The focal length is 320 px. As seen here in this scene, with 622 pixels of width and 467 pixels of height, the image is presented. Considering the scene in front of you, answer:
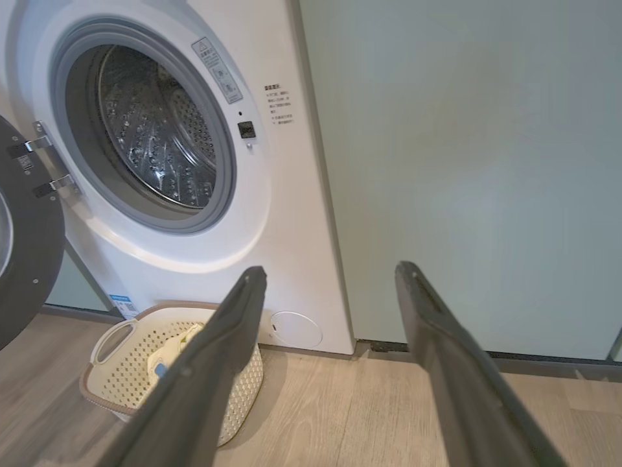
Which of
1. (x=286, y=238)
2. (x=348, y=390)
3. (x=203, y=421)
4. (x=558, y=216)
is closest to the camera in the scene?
(x=203, y=421)

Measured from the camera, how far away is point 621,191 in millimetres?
328

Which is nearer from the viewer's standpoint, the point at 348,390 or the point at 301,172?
the point at 301,172

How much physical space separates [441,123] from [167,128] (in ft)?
1.46

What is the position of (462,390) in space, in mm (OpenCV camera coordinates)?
(32, 33, 63)

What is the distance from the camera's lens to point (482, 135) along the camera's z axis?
13.46 inches

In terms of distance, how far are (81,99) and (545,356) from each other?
88.9cm

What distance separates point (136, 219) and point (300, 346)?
0.41 m

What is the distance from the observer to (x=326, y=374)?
2.089ft

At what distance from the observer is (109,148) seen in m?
0.60

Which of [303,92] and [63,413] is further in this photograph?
[63,413]

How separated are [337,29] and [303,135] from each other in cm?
12.2

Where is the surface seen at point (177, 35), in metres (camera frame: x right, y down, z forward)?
(-0.164, -0.244, 0.393)

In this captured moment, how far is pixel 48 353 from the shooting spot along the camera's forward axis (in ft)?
2.89

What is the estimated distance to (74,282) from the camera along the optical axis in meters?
0.79

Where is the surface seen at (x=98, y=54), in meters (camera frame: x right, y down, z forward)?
(-0.315, -0.264, 0.474)

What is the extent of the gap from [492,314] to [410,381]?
8.46 inches

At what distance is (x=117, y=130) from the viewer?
0.58 metres

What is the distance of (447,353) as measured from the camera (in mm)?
70

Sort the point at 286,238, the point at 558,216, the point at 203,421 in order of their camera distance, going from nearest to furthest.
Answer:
1. the point at 203,421
2. the point at 558,216
3. the point at 286,238

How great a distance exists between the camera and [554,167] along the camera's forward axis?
0.34 meters

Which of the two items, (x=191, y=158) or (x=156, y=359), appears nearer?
(x=191, y=158)

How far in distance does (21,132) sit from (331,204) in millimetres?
555
